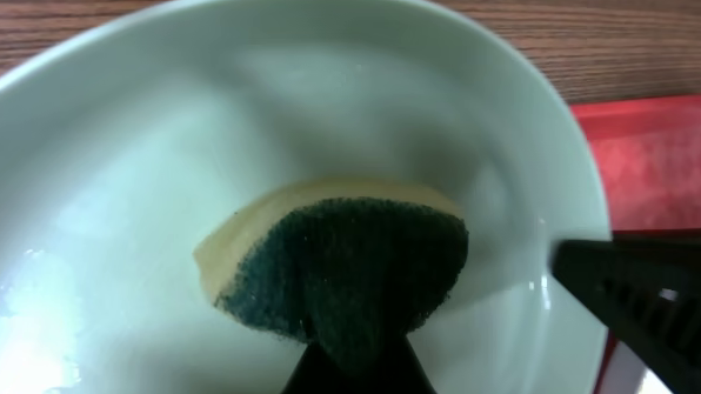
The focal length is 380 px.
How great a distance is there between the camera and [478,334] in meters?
0.129

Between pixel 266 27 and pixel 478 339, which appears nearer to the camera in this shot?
pixel 266 27

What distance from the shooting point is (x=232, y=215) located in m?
0.092

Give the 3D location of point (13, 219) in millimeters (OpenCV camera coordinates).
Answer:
(-64, 4, 74)

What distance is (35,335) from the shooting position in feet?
0.266

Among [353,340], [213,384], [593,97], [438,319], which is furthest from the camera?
[593,97]

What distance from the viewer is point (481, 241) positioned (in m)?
0.127

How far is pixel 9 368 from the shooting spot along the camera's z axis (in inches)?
3.28

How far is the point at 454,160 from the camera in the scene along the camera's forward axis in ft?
0.363

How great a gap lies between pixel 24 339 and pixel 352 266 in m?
0.070

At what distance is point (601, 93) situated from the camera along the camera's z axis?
0.533 feet

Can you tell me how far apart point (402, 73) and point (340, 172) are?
0.029m

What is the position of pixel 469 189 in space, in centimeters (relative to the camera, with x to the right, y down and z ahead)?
(3.7, -0.2, 11.8)

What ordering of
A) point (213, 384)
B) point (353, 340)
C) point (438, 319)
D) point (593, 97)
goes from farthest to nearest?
point (593, 97) > point (438, 319) > point (213, 384) > point (353, 340)

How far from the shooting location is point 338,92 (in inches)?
3.68

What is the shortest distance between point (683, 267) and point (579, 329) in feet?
0.151

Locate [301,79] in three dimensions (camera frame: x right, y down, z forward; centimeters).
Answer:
(-1.1, -2.7, 9.0)

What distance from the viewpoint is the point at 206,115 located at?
86mm

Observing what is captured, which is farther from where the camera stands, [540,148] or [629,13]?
[629,13]

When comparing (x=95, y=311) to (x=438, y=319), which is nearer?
(x=95, y=311)

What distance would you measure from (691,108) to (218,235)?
0.734 feet

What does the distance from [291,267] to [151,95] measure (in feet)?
0.146

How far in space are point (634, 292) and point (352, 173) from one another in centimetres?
9.5
